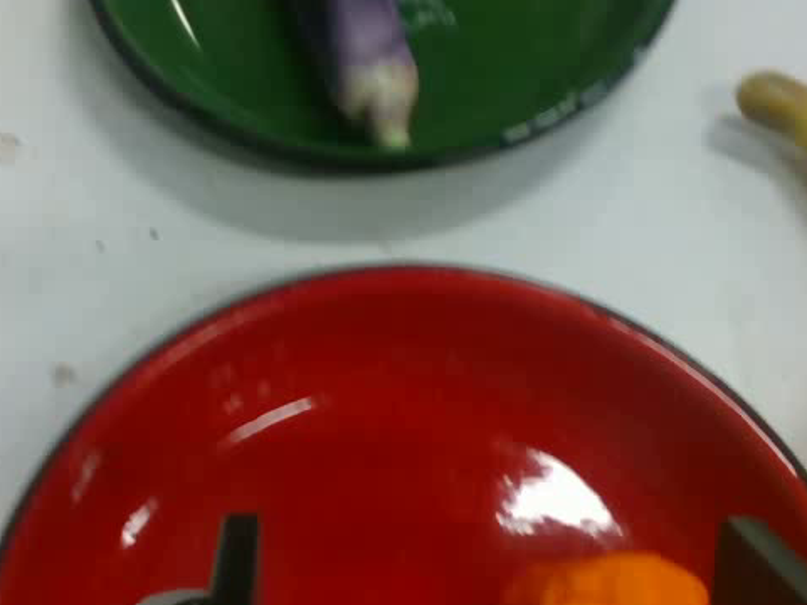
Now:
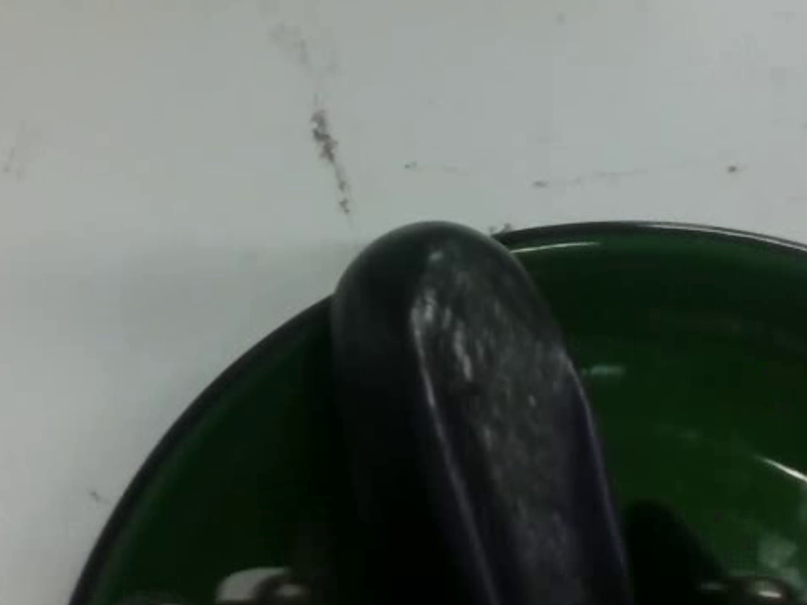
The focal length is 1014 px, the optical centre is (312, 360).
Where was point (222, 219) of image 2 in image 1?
out of view
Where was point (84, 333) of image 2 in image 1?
out of view
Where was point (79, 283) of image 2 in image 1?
out of view
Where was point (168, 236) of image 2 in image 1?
out of view
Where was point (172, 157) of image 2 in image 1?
out of view
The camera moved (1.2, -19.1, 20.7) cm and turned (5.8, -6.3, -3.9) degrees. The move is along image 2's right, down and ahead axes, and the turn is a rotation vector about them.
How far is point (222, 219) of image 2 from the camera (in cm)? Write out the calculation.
Same point in image 1: out of view, so can't triangulate
Depth: about 27.1 cm
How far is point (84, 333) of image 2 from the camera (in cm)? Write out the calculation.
Same point in image 1: out of view, so can't triangulate
Depth: about 25.8 cm
